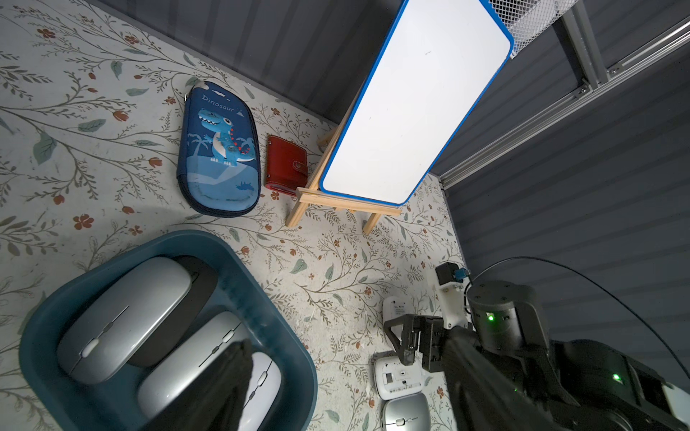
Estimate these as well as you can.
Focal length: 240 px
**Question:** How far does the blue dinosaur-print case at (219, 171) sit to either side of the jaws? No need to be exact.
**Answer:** left by 18cm

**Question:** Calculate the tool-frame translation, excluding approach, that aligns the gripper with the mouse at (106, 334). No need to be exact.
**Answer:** left by 21cm / down by 10cm

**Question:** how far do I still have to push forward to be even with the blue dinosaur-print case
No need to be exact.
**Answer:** approx. 28cm

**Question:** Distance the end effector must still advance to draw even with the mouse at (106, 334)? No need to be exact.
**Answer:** approx. 8cm

